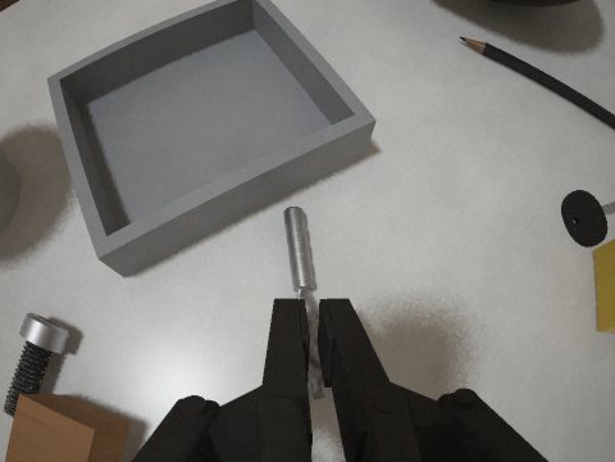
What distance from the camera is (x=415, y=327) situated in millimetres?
143

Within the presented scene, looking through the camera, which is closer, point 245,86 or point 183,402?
point 183,402

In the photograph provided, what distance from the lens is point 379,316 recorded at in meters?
0.144

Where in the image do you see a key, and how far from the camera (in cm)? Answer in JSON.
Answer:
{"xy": [587, 217], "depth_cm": 16.1}

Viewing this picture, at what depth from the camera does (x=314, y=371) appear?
0.130 m

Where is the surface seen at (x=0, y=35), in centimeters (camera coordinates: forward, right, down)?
(19.5, -20.7, -13.5)

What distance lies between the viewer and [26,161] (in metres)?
0.160

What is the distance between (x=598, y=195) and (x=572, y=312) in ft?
0.220

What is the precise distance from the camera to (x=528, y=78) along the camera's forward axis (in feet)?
0.638

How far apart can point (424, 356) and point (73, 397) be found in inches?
5.23

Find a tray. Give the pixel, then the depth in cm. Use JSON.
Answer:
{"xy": [199, 127], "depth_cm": 16.6}

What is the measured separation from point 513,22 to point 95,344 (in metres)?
0.289

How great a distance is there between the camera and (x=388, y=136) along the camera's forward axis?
17.3 centimetres

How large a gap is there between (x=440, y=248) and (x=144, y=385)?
0.407 feet

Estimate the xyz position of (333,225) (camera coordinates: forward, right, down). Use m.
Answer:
(0.156, 0.010, -0.002)

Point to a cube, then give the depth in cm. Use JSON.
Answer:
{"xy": [64, 431], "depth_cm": 9.5}

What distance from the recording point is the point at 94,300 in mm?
139

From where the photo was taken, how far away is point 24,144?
164 mm

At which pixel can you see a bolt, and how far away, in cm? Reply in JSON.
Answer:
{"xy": [35, 357], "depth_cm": 11.7}

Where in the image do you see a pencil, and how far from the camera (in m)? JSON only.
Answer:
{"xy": [552, 85], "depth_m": 0.188}
